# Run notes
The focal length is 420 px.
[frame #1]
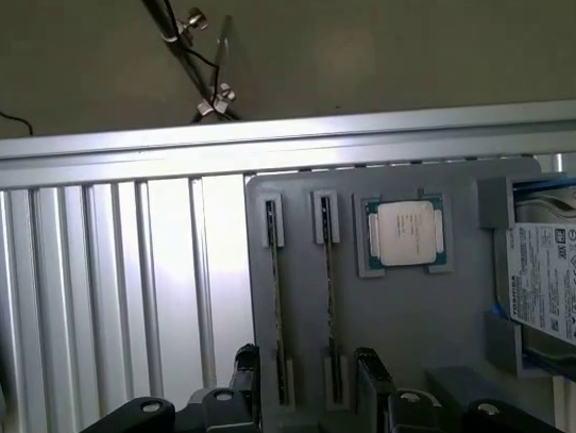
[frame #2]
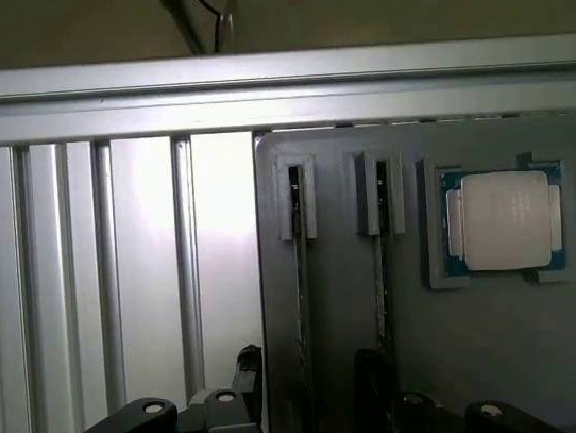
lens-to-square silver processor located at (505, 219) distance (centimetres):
18.3
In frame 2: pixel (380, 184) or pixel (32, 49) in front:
pixel (380, 184)
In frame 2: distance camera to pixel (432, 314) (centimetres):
19.3
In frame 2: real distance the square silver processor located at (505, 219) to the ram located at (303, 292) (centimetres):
9.2
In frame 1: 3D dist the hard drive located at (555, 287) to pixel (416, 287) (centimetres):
8.6
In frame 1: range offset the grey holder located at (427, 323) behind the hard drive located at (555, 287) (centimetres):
6.6
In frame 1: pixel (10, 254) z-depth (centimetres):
29.4
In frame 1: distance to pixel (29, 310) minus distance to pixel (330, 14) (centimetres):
-89.3
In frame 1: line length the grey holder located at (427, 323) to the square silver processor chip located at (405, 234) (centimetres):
6.7
